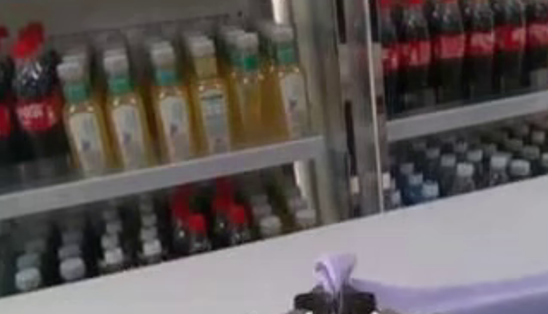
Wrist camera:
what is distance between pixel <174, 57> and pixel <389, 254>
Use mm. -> around 656 mm
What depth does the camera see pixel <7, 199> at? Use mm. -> around 933 mm
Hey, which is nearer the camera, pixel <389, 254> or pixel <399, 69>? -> pixel <389, 254>
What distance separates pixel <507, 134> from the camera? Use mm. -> around 1398 mm
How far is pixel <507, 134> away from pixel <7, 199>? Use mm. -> around 1130 mm
